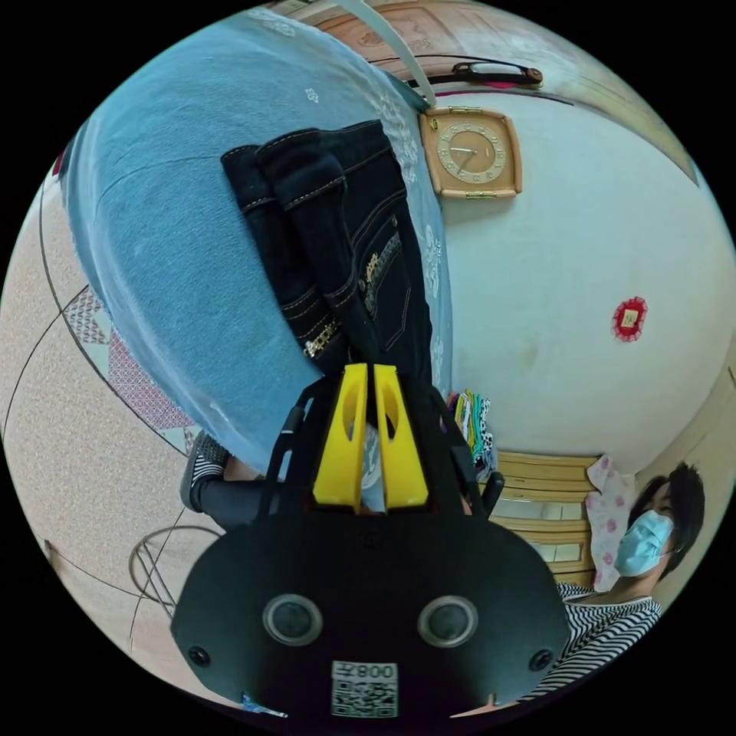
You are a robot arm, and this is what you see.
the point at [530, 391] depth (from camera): 1.595 metres.
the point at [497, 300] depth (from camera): 1.243 metres.
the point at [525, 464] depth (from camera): 2.110 metres.
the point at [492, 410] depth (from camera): 1.911 metres.
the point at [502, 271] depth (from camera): 1.106 metres.
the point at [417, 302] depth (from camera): 0.485 metres.
